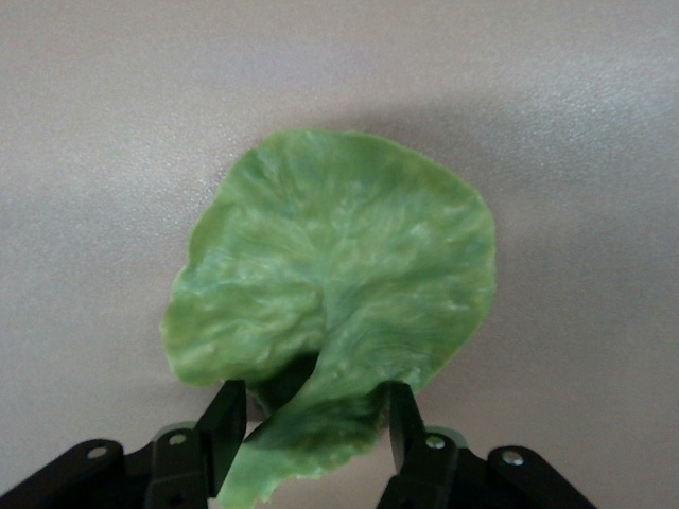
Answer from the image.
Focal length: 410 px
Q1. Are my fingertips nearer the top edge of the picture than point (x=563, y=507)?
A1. yes

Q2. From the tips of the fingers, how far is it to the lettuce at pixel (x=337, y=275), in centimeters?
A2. about 6.2 cm

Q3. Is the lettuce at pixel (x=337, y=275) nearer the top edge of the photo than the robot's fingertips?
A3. yes

